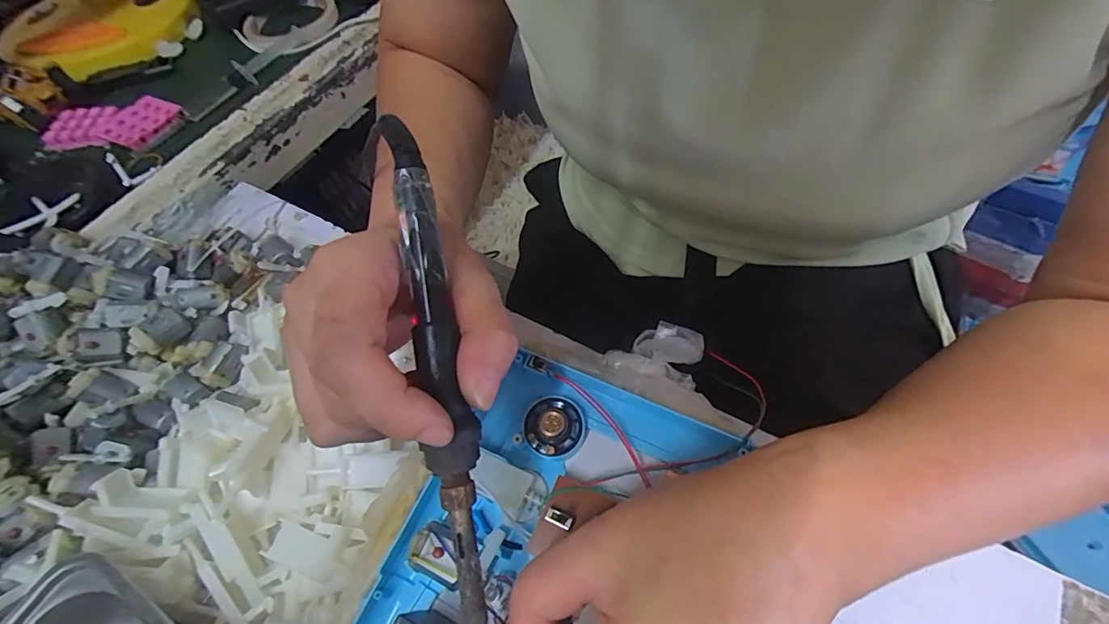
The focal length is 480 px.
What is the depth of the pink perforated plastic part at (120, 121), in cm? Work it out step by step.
Edge pixels: (41, 139), (181, 115)
True span ≈ 13.0 cm
Span in pixels = √((181 - 41)² + (139 - 115)²) = 142 px
Depth = focal length × true span / span in pixels = 480 × 13.0 / 142 = 43.9 cm
